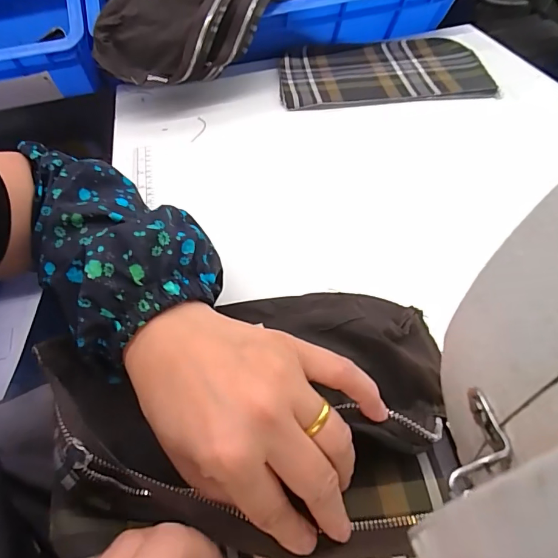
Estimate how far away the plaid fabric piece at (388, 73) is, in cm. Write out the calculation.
Endpoints: (279, 82), (485, 67)
True size ≈ 27.5 cm
Apparent size = √((485 - 279)² + (82 - 67)²) = 207 px
Focal length ≈ 410 px
Depth = focal length · true size / apparent size = 410 · 27.5 / 207 = 54.5 cm
